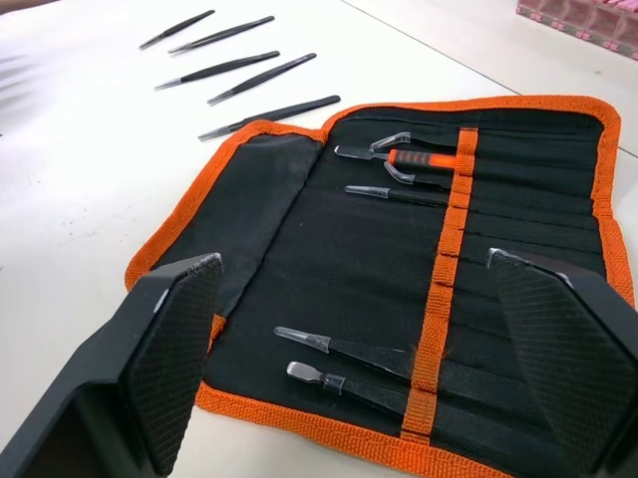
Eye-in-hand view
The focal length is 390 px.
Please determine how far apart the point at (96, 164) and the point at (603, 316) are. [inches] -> ~12.2 inches
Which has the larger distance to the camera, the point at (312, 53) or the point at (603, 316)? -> The point at (312, 53)
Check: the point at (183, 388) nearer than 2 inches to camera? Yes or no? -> No
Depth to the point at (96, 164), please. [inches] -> ~11.1 inches
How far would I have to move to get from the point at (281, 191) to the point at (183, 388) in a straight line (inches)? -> ~6.5 inches
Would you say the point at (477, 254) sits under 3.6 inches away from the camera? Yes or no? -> No
